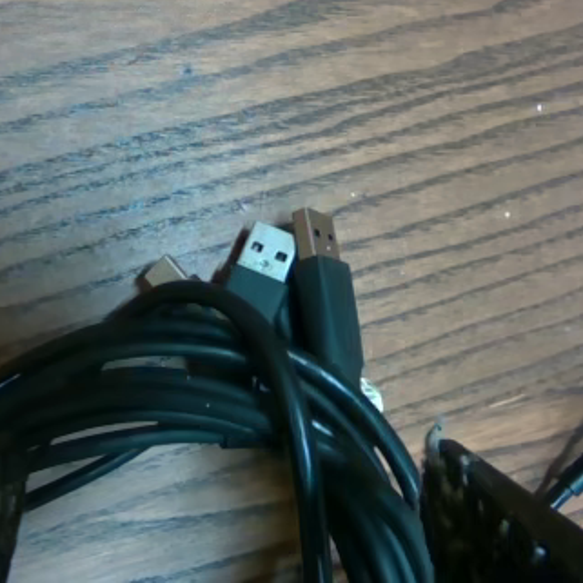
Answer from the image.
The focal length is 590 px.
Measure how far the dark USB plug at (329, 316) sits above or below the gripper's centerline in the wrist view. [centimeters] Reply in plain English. 0.4 centimeters up in the tool frame.
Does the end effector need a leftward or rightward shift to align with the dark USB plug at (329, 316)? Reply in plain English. Should be right.
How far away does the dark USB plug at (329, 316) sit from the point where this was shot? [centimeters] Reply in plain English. The depth is 12.9 centimeters.
